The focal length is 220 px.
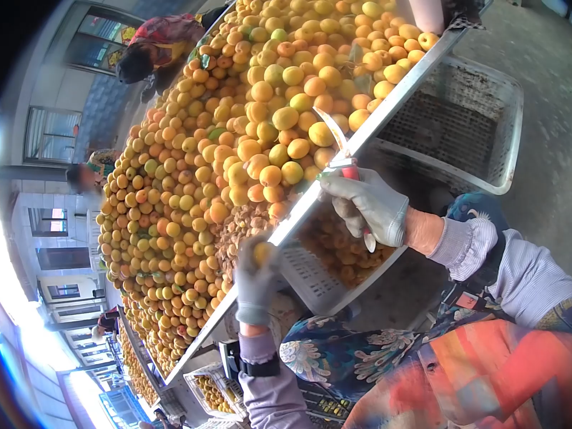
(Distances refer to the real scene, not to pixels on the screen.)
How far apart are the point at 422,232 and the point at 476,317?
0.23 m

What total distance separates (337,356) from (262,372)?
17.4cm

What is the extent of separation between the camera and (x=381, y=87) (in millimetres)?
325

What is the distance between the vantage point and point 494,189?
313 millimetres

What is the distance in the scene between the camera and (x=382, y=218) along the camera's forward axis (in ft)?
0.72

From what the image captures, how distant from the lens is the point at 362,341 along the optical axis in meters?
0.40

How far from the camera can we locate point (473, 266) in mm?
173

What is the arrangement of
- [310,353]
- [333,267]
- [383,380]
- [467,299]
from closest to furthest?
[467,299], [383,380], [310,353], [333,267]

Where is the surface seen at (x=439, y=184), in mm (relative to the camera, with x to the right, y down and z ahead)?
(530, -110, 624)

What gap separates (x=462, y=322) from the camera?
256mm

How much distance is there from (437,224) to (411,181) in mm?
604

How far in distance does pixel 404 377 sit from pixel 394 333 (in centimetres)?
23.6

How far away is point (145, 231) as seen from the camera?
0.58 meters

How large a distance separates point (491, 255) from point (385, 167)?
2.075ft

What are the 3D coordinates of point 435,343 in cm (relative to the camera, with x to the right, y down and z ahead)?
(21.4, 19.2, 22.5)

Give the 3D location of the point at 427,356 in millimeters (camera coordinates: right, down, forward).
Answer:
(194, 202, 213)

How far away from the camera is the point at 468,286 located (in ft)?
0.63

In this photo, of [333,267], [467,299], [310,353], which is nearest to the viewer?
[467,299]

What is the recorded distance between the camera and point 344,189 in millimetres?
237

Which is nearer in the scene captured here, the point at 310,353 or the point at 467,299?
the point at 467,299

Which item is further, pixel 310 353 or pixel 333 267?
pixel 333 267

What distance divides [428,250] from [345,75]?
350 millimetres
